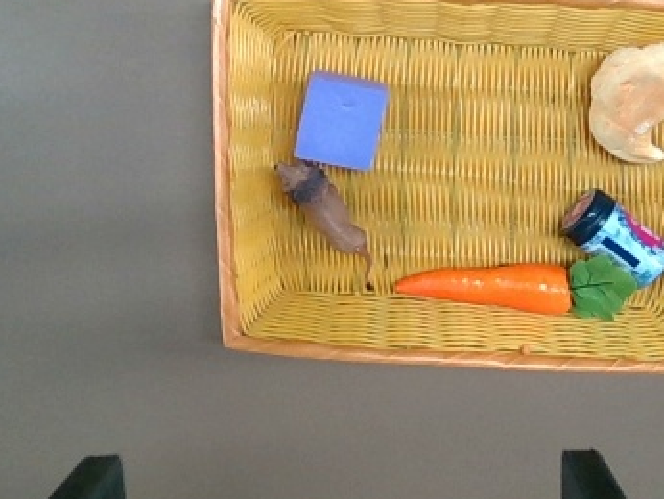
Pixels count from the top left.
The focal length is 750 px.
less depth (the yellow tray at column 223, row 171 vs the point at column 52, row 200) - The yellow tray at column 223, row 171.
farther from camera (the point at column 0, row 450 vs the point at column 231, row 296) - The point at column 0, row 450.
the point at column 597, row 208 z distance from camera - 56.7 centimeters.
the yellow tray at column 223, row 171 to the point at column 48, row 375 straight line - 26.7 centimeters.
depth at the point at column 450, row 54 - 58.7 centimeters.
depth at the point at column 565, row 14 - 52.7 centimeters.
